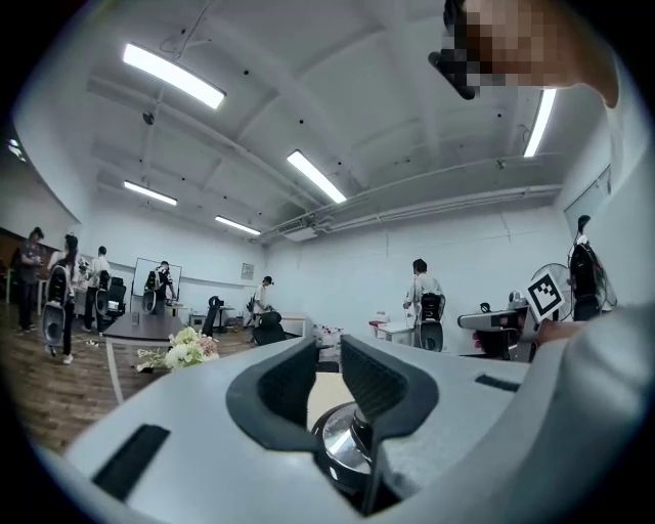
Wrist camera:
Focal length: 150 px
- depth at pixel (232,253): 4.89 metres.
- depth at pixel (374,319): 3.17 metres.
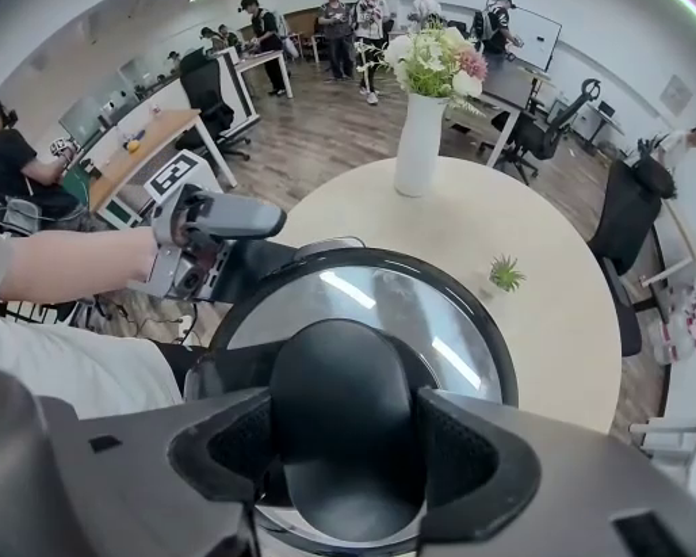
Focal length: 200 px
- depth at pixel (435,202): 0.49 metres.
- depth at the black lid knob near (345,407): 0.09 metres.
